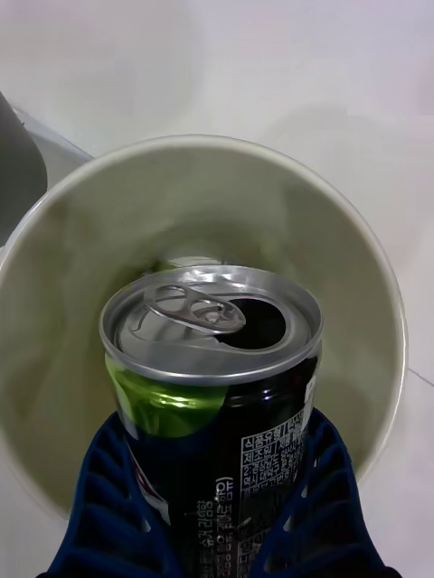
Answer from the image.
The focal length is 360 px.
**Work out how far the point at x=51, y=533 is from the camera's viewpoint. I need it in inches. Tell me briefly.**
Approximately 14.7 inches.

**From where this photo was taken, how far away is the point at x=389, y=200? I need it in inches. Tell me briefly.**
It's about 16.4 inches away.

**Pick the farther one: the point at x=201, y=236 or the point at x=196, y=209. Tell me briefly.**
The point at x=201, y=236 sits farther back.

